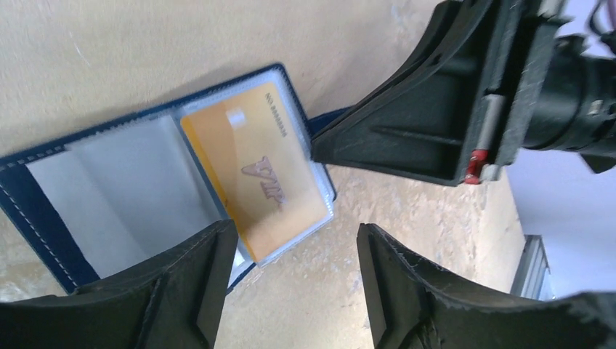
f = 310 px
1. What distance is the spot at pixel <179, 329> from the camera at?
8.6 centimeters from the camera.
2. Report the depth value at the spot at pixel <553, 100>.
It's roughly 16.3 centimeters from the lens.
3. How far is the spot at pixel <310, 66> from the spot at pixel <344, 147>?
Straight line: 8.1 centimeters.
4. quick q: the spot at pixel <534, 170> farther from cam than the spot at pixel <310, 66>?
Yes.
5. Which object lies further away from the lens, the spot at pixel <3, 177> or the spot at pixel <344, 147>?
The spot at pixel <344, 147> is further.
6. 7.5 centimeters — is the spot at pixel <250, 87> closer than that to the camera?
No.
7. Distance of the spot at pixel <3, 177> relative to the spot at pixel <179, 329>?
About 9.8 centimeters.
